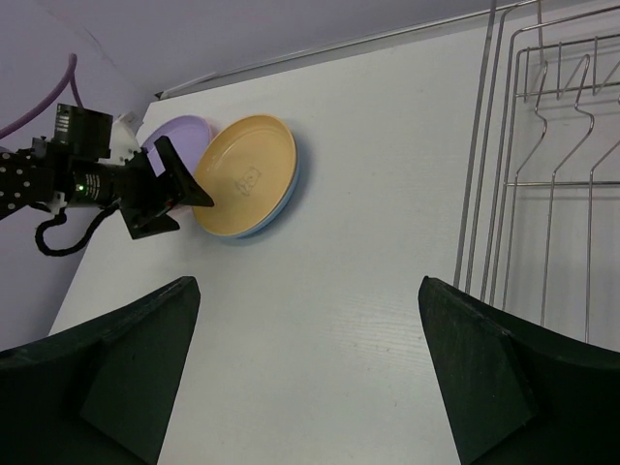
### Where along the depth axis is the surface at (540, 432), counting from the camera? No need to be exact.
Roughly 7 centimeters from the viewpoint.

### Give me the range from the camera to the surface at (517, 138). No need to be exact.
41 centimeters from the camera.

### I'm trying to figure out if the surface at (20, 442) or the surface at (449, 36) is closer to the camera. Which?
The nearer one is the surface at (20, 442).

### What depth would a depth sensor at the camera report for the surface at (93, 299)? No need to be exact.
Roughly 70 centimeters from the viewpoint.

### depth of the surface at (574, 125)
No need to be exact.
38 centimeters from the camera.

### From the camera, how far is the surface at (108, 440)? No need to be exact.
8 centimeters.

